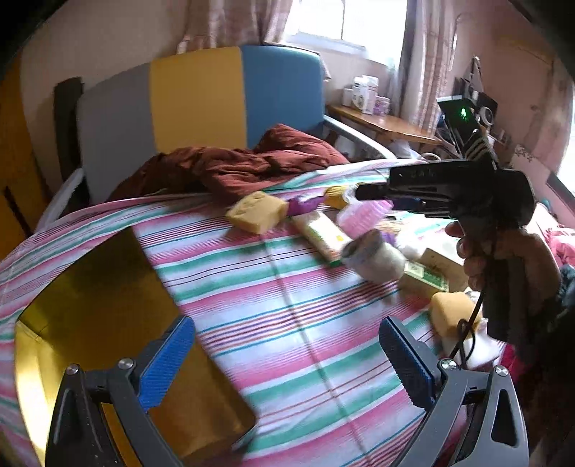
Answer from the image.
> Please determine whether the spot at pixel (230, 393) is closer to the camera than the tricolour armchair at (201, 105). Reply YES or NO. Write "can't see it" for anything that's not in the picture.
YES.
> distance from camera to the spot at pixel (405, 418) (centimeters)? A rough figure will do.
15
